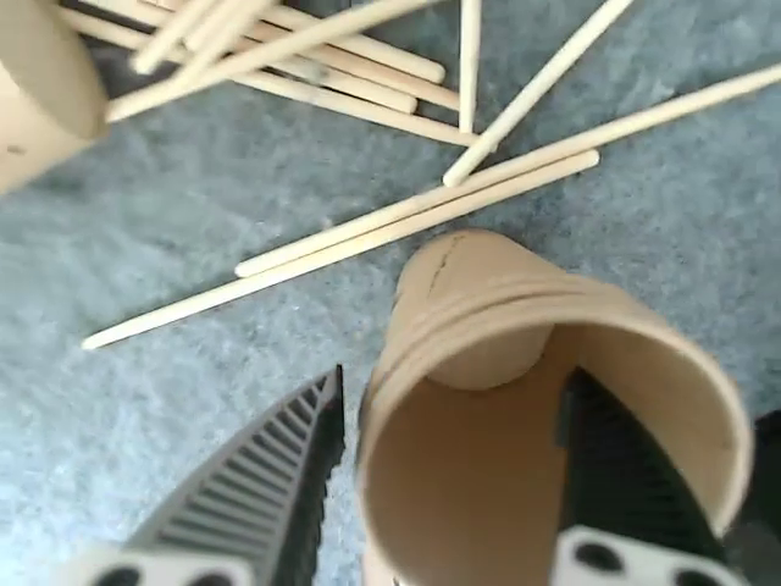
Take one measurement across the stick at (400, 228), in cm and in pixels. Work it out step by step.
True span ≈ 19.6 cm
Edge pixels: (82, 346), (599, 156)
Apparent span = √((599 - 82)² + (346 - 156)²) = 551 px
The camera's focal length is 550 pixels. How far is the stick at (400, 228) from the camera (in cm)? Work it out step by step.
Distance = focal length · true span / apparent span = 550 · 19.6 / 551 = 19.6 cm
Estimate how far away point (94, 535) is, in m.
0.24
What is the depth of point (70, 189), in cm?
18.9
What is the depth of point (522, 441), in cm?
16.8
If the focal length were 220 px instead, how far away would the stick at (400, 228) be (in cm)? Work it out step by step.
Distance = focal length · true span / apparent span = 220 · 19.6 / 551 = 7.8 cm
